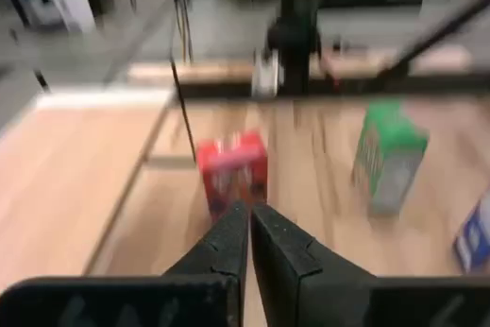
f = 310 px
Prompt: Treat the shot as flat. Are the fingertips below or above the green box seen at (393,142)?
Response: In the shot, the fingertips are below the green box seen at (393,142).

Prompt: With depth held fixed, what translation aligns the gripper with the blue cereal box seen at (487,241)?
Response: 23.7 centimeters right and 11.1 centimeters down should do it.

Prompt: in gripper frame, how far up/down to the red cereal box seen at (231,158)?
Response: The TCP, moving up or down in the tool frame to center on the red cereal box seen at (231,158), needs to go 5.2 centimeters down.

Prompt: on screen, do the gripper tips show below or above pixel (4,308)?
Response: The gripper tips appear above pixel (4,308) in the frame.

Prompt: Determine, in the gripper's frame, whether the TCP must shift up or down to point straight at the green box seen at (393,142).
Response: In the gripper frame, pointing straight at the green box seen at (393,142) requires the gripper to move down.

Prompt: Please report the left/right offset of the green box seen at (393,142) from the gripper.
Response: Just about 16.7 centimeters right.

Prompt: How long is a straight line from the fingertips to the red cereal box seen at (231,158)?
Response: Roughly 21.0 centimeters.

